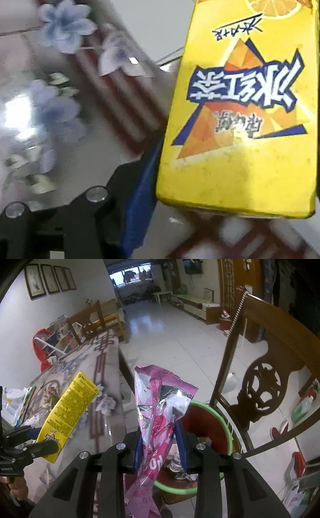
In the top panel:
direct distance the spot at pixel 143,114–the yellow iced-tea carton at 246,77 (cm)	14.9
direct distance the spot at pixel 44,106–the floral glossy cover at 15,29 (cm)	8.6
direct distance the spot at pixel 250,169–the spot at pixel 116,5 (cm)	122.3
